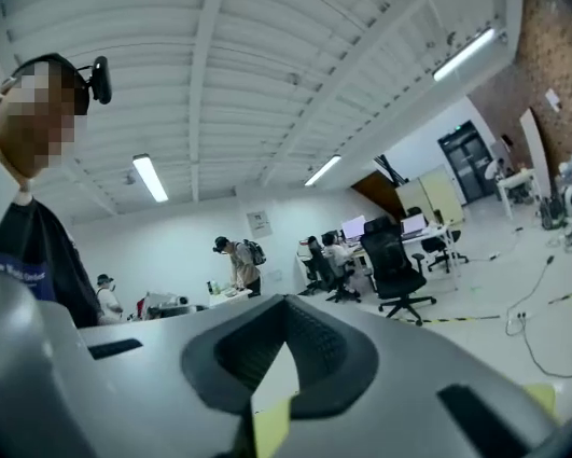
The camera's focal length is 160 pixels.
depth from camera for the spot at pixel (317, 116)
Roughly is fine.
7 feet.
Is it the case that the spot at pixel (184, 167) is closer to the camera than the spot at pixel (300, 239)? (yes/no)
Yes.
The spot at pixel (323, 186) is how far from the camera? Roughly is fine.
17 feet.
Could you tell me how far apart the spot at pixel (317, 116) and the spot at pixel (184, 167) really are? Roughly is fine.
7 feet.
